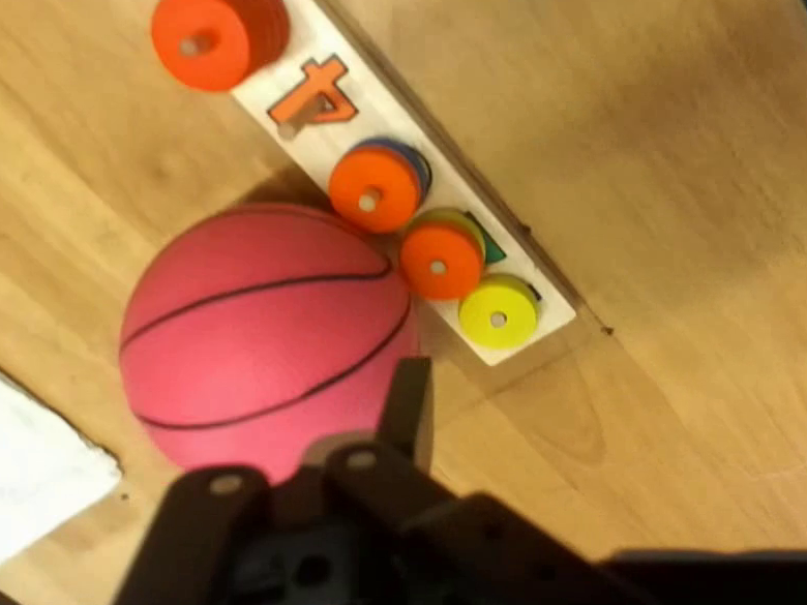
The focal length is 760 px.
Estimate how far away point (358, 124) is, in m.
0.32
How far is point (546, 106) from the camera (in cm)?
31.8
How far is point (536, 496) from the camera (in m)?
0.43
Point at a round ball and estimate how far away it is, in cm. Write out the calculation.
Pixel: (268, 335)
Edge pixels: (133, 412), (391, 267)
Size in the image = √((391 − 133)² + (412 − 267)²) = 296 px
True size ≈ 11.0 cm
Depth = focal length × true size / size in the image = 760 × 11.0 / 296 = 28.2 cm
